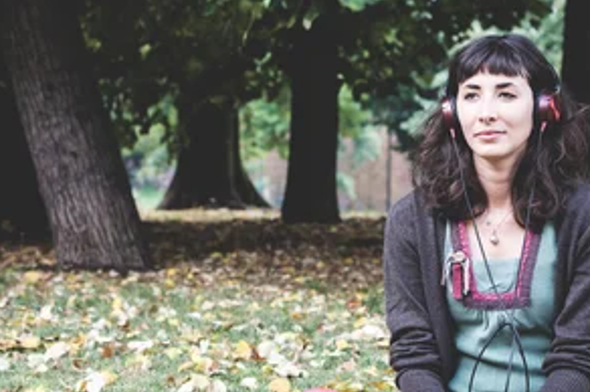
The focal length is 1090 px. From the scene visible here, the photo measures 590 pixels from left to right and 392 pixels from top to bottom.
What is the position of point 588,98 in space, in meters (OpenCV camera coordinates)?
(2.13, -0.71, 8.04)

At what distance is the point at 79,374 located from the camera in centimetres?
531

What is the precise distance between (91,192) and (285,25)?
2388 mm

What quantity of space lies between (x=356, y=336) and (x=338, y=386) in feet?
4.70

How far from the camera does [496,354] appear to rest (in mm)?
3393

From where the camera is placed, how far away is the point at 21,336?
626 centimetres

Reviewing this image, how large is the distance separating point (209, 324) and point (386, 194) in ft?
122

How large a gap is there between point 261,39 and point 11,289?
5.43 metres

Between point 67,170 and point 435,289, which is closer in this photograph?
point 435,289

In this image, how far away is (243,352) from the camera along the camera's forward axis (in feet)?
18.9

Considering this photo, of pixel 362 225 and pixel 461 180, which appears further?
pixel 362 225

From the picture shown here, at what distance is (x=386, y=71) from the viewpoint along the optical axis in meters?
16.8

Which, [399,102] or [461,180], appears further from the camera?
[399,102]

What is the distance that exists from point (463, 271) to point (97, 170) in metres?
6.42

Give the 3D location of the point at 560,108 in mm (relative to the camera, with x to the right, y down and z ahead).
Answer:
(807, -267, 3365)

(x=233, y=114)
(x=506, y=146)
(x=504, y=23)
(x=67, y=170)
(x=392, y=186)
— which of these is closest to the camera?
(x=506, y=146)

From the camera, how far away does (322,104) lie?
15438 millimetres

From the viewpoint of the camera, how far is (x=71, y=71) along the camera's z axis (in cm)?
935

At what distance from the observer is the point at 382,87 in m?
15.8

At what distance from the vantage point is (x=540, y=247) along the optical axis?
3.37 m

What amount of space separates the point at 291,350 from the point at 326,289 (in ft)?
8.01

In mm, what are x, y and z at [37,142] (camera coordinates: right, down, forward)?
(-2231, -464, 9369)

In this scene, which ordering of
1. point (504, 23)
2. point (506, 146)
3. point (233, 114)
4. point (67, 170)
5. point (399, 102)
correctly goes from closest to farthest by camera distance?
point (506, 146)
point (67, 170)
point (504, 23)
point (233, 114)
point (399, 102)
